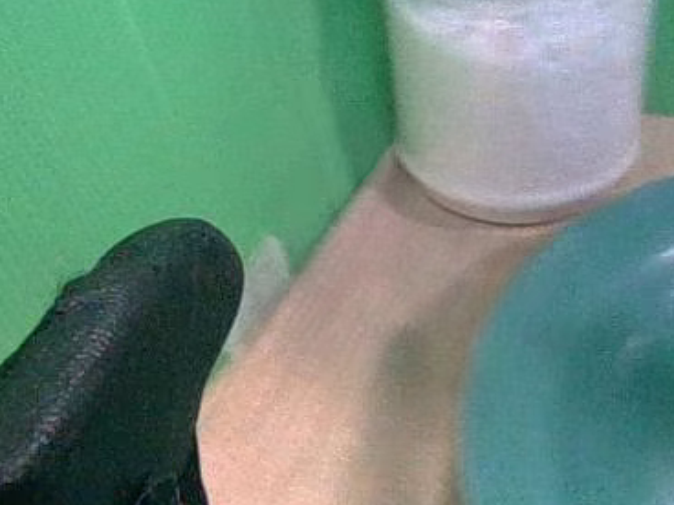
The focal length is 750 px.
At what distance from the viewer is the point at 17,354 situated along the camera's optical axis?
0.238 feet

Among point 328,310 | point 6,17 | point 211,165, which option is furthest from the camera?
point 328,310

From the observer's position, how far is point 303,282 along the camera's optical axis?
305 mm

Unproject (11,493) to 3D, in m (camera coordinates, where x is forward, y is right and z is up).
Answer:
(0.061, -0.025, -0.018)

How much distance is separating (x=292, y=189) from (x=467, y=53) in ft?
0.279

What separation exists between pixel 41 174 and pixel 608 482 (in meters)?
0.177

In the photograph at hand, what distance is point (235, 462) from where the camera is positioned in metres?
0.252

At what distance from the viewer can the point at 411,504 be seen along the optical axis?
0.749 feet

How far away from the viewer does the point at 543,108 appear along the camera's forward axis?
0.909 feet

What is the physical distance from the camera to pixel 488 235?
0.311 m

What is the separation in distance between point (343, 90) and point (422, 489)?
16.1 cm

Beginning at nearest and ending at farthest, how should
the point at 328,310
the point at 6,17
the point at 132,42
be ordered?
the point at 6,17 < the point at 132,42 < the point at 328,310

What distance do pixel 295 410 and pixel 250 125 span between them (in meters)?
0.100

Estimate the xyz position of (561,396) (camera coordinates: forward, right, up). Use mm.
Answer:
(226, 68, -44)

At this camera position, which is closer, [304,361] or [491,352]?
[491,352]

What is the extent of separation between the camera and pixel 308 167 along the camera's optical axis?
299 mm

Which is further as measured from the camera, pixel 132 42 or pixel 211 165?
pixel 211 165

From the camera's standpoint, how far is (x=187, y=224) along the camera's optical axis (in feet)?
0.307

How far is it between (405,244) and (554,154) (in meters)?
0.072

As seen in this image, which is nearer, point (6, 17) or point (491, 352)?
point (6, 17)

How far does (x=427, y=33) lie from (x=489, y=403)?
0.461 ft

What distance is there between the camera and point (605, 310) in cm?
24.7

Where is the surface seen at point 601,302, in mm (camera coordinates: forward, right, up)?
(248, 90, -17)
